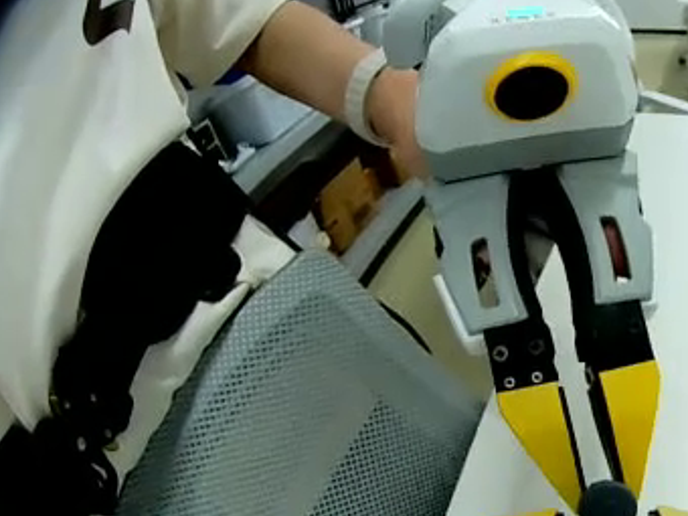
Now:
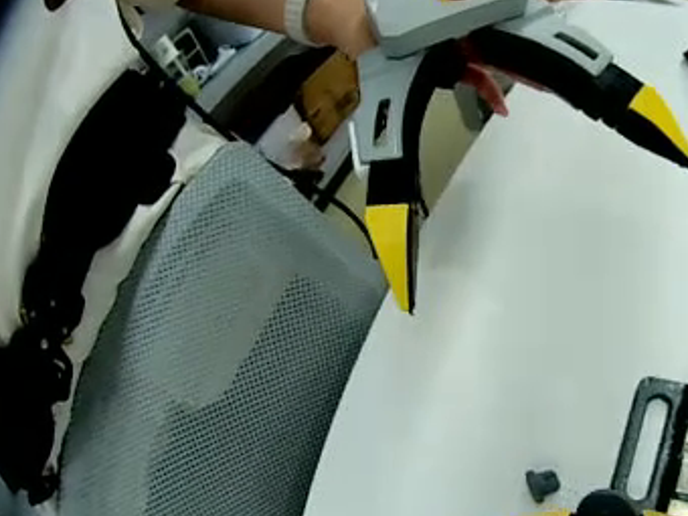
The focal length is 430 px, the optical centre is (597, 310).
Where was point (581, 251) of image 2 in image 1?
[680, 371]
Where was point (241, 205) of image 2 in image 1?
[324, 320]
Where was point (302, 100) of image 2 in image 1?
[320, 208]
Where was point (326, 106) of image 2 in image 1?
[343, 217]
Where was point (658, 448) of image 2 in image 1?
out of view
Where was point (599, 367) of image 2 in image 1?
out of view
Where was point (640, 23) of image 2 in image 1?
[677, 136]
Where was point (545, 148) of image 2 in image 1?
hidden
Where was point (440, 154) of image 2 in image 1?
hidden
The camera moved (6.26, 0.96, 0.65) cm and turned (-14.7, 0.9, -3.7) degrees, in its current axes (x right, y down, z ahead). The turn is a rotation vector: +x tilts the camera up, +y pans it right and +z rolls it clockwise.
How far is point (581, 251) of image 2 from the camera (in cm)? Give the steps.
Match in image 1: (680, 371)
Lens distortion: small
Without the rotation = (680, 371) rotated by (14.7, -0.9, 3.7) degrees = (672, 265)
Shift in x = 672 - 581 = 91 px
Pixels from centre = 672 - 597 = 75 px
Depth = (focal length * move right - pixels from centre * move ahead) / shift = (430 * 6.26 - 75 * 0.65) / 91 = (2691.8 - 48.75) / 91 = 2643.05 / 91 = 29.0 cm
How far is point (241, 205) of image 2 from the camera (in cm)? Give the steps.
Match in image 1: (324, 320)
Lens distortion: too large to triangulate
Depth by eye: about 19.1 cm
